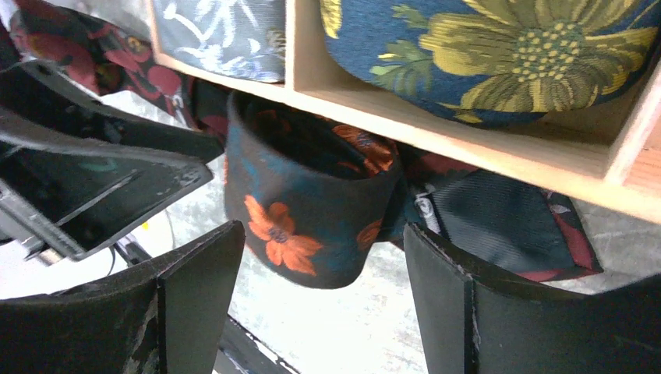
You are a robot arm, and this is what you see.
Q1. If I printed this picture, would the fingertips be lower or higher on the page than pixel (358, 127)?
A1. lower

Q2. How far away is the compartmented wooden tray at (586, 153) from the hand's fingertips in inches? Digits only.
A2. 3.9

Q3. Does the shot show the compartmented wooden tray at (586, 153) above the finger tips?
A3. yes

